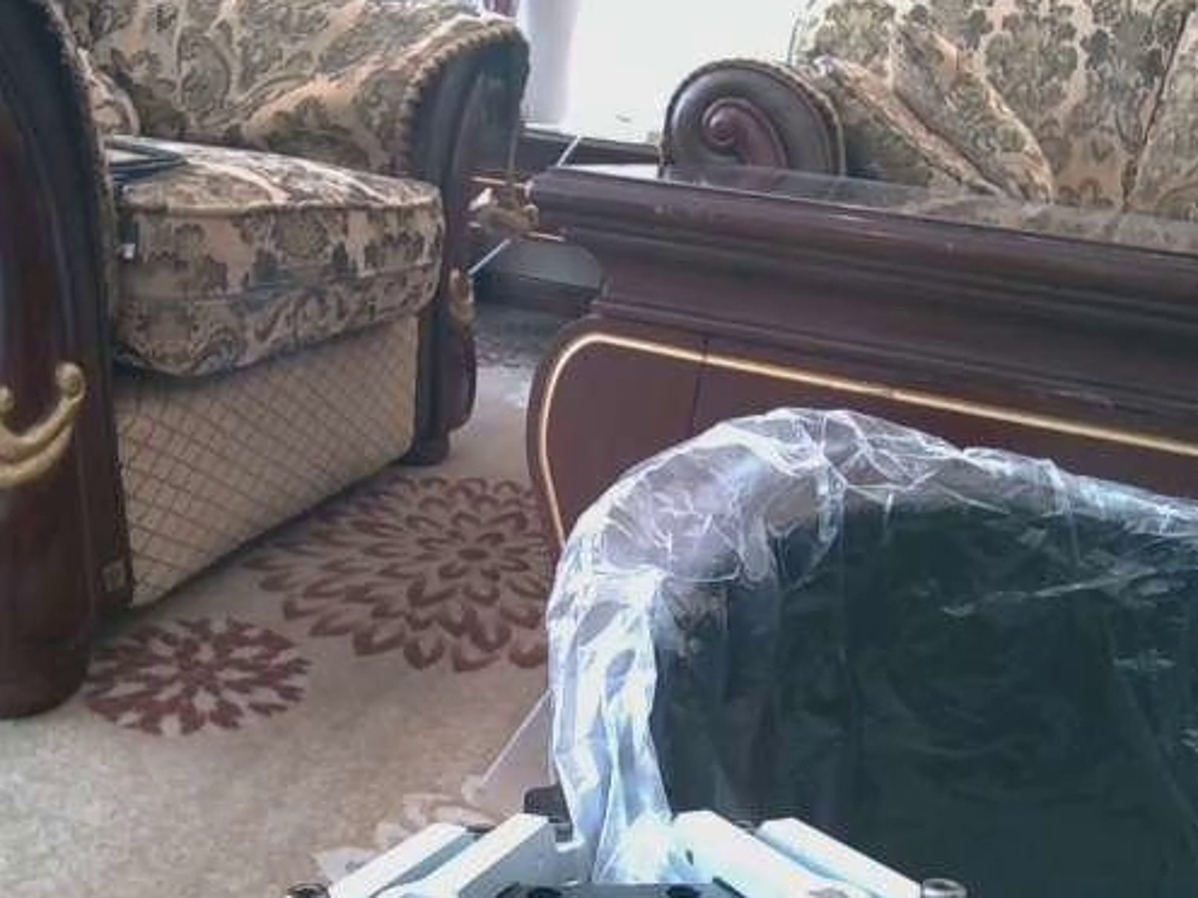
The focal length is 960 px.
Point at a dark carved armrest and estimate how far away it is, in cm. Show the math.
Pixel: (740, 112)
Opposite edges: (670, 111), (837, 119)
Span in the image = sqrt((837 - 670)**2 + (119 - 111)**2) = 167 px
True span ~ 29.5 cm
Depth = focal length * true span / span in the image = 960 * 29.5 / 167 = 169.6 cm
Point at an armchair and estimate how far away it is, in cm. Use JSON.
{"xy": [59, 377], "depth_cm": 79.1}
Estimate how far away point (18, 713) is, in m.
0.878
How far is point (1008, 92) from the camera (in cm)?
201.7
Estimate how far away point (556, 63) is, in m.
2.632
